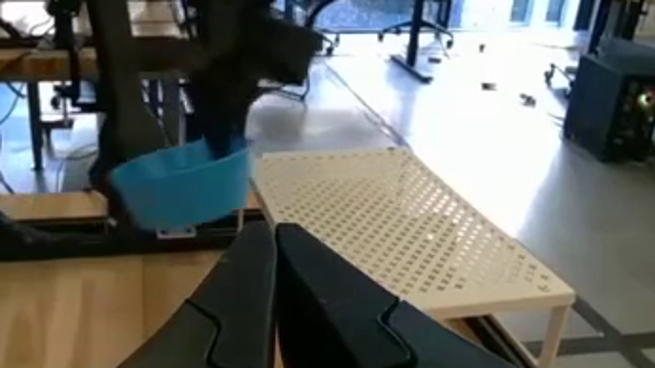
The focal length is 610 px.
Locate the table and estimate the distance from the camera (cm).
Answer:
[63,310], 64.8 cm

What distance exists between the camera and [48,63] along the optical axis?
1.61m

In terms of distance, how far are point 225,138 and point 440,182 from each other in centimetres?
28.6

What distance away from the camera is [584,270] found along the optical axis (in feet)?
8.28

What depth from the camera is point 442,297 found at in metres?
0.52

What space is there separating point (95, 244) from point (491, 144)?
3219 millimetres

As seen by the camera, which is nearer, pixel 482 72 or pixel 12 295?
pixel 12 295

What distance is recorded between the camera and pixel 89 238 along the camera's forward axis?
752mm

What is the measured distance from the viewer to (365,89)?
4.53m

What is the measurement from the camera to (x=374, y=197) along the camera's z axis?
2.201 feet

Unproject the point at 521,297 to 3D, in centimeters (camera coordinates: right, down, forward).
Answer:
(15.3, 9.0, 53.0)

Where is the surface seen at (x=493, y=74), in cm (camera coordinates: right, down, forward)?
(126.9, -86.1, 500.6)

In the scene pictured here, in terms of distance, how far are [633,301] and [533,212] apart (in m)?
0.66

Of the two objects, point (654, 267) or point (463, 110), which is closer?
point (654, 267)

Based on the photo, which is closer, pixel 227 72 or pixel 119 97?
pixel 227 72

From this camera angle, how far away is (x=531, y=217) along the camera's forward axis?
2888 mm

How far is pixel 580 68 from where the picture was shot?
12.373 ft

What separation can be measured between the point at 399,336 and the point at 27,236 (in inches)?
29.52
